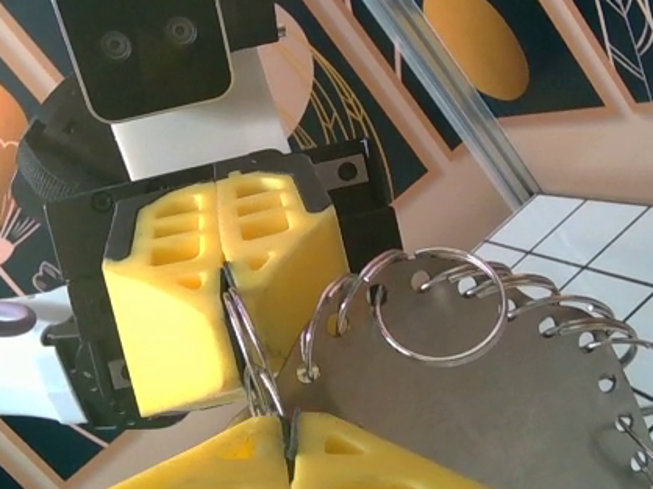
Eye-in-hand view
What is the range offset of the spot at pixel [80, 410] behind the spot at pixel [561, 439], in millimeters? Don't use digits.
one hundred sixty-four millimetres
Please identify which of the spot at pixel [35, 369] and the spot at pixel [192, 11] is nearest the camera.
the spot at pixel [192, 11]
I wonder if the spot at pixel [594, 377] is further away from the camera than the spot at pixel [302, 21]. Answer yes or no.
no
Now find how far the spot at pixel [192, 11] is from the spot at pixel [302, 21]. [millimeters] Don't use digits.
six hundred ninety-four millimetres
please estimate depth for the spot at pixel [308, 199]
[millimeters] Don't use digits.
one hundred forty millimetres
